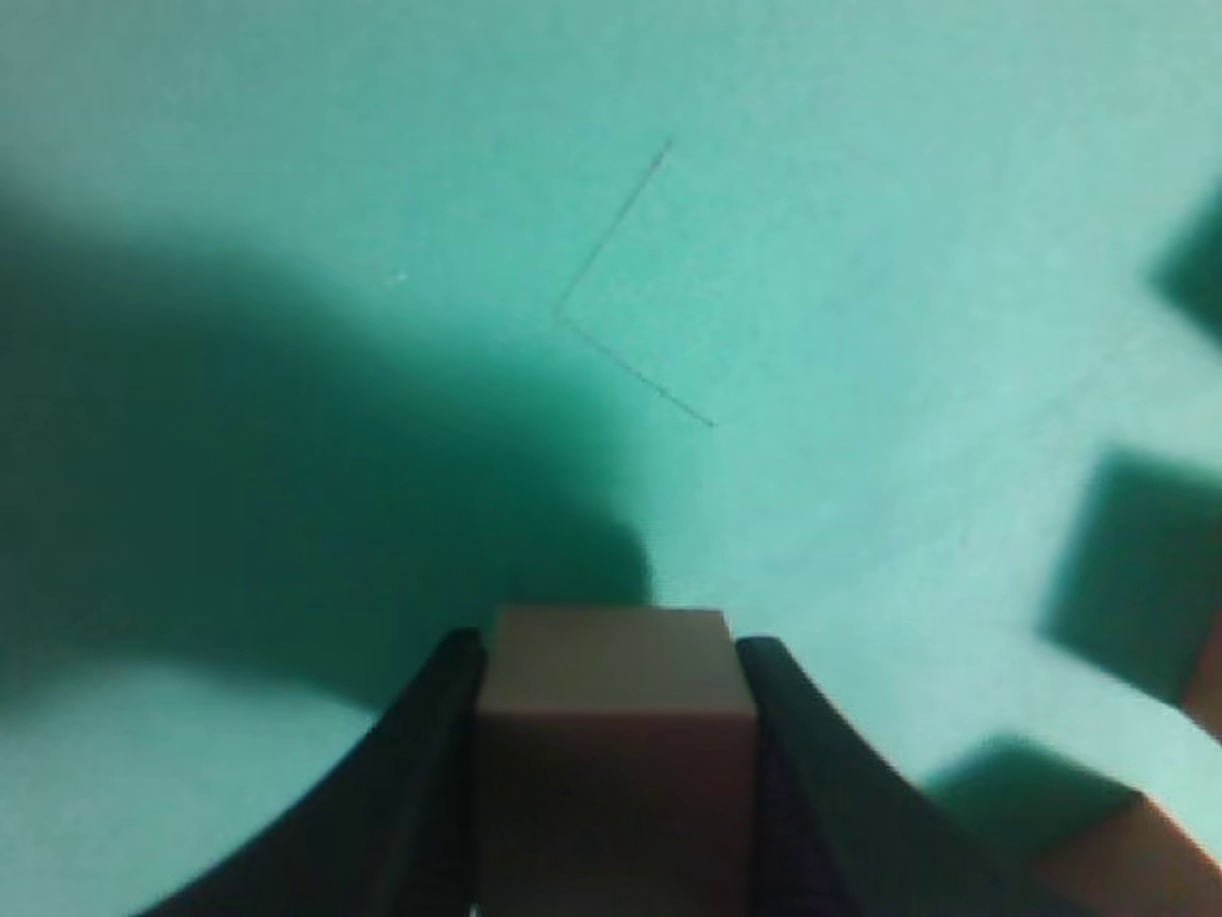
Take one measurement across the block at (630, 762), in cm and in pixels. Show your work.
Physical size ≈ 3.0 cm
Edge pixels: (476, 762), (753, 762)
Size in the image = 753 - 476 = 277 px
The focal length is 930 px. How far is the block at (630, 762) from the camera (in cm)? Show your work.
Distance = focal length × physical size / size in the image = 930 × 3.0 / 277 = 10.1 cm
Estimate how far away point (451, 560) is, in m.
0.140
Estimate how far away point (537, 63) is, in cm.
12.9
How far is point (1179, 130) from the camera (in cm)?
13.0
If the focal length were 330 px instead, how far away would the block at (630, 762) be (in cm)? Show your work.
Distance = focal length × physical size / size in the image = 330 × 3.0 / 277 = 3.6 cm
